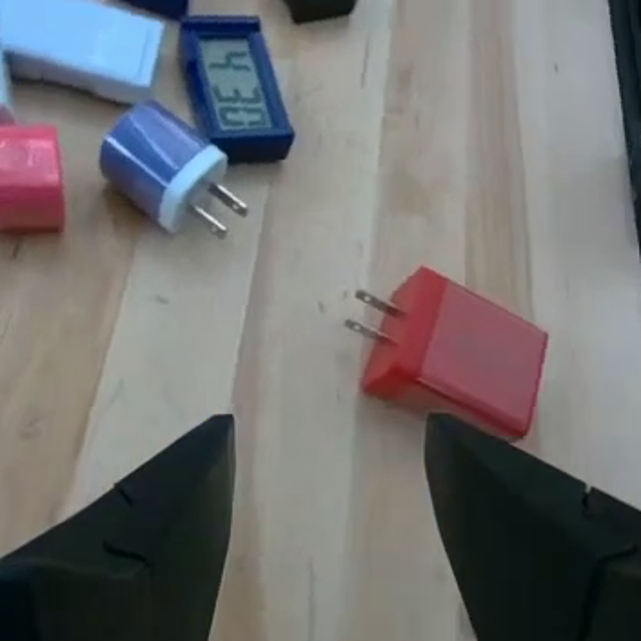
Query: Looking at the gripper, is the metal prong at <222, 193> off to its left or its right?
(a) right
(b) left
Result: (b)
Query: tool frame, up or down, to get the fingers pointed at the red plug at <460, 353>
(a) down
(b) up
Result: (a)
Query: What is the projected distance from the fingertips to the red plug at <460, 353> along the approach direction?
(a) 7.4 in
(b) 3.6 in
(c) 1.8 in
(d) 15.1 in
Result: (b)
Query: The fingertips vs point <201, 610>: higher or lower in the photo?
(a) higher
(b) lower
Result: (a)
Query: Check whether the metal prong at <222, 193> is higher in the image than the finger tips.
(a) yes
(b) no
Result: (a)
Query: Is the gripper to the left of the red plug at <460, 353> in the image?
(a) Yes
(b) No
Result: (a)
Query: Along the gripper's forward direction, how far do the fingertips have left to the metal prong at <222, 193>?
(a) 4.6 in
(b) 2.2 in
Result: (a)
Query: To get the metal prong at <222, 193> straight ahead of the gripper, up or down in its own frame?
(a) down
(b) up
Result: (b)
